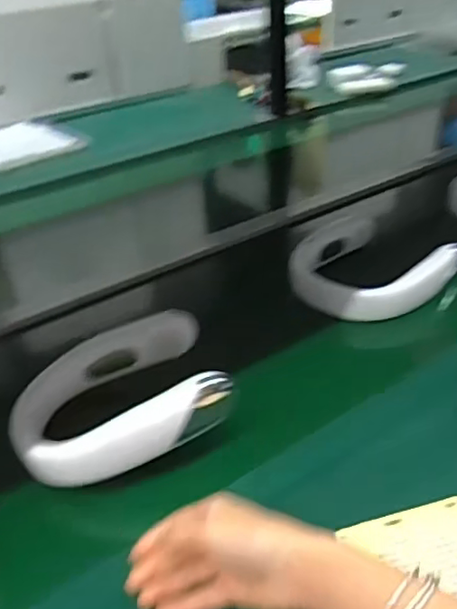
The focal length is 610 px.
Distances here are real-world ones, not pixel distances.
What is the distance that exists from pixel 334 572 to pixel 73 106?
1532mm

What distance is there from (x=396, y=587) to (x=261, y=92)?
1.532 meters

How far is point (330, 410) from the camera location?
62.2 centimetres

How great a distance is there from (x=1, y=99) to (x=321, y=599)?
1511 mm

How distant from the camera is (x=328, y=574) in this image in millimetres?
339

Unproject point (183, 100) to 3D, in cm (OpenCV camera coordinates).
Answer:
(-11.5, -52.2, 170.7)

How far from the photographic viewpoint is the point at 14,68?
156.4 cm

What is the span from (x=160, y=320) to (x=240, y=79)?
1387 millimetres

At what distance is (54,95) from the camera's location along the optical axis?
5.331ft

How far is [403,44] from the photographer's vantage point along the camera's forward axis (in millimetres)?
2132

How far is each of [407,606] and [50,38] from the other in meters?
1.582

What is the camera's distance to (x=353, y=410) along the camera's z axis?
2.035 feet

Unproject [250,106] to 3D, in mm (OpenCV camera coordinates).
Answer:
(61, -501, 1682)

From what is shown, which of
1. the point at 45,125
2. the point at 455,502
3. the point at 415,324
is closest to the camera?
the point at 455,502

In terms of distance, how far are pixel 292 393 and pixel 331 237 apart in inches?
12.75

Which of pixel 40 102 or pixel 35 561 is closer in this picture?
pixel 35 561

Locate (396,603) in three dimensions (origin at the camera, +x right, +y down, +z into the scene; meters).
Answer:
(0.094, 0.167, 0.315)

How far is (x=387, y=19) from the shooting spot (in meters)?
2.126

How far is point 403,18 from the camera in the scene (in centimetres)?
218.3

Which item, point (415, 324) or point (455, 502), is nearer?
point (455, 502)

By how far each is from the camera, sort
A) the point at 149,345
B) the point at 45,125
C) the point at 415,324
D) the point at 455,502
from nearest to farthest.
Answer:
1. the point at 455,502
2. the point at 149,345
3. the point at 415,324
4. the point at 45,125

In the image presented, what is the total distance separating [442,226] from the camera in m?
1.122
